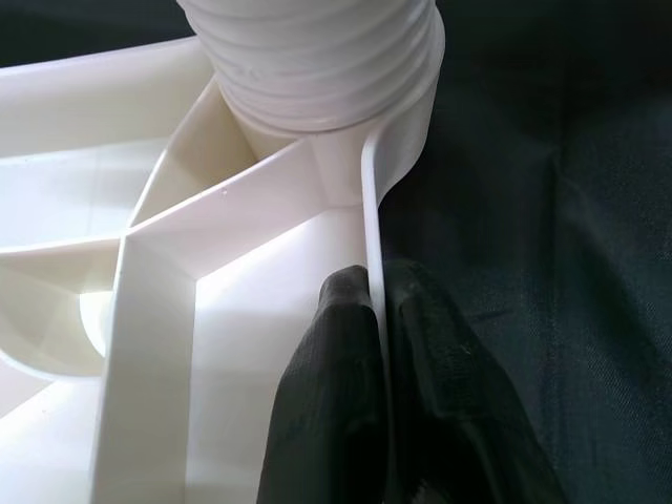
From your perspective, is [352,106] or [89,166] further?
[89,166]

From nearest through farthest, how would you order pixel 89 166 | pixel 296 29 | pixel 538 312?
pixel 296 29 → pixel 538 312 → pixel 89 166

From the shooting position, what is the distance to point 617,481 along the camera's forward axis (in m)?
0.101

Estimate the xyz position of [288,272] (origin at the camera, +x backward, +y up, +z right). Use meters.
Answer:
(-0.145, -0.008, -0.018)

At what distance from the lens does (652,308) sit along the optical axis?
0.112m

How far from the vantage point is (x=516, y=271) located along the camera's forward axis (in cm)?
12.8

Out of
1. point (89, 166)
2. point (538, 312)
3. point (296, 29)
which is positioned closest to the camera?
point (296, 29)

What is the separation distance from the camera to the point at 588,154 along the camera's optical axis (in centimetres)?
14.0

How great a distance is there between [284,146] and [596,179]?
0.101 meters

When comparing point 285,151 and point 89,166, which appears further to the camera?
point 89,166

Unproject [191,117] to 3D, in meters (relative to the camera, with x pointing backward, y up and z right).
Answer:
(-0.147, 0.047, -0.052)

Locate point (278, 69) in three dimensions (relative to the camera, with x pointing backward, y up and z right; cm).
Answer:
(-9.8, 4.2, -1.4)

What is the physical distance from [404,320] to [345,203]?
0.264 ft

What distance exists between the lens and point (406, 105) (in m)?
0.117

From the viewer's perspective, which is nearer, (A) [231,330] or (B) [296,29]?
(B) [296,29]

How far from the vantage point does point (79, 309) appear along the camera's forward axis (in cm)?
15.8

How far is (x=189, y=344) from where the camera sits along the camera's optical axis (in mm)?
141

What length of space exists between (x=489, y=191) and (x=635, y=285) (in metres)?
0.051

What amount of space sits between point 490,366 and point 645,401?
75 mm

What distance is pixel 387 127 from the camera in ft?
0.380

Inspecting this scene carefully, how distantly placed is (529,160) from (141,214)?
13.4 cm

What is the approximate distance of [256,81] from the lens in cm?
10.4

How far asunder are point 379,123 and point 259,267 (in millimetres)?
66
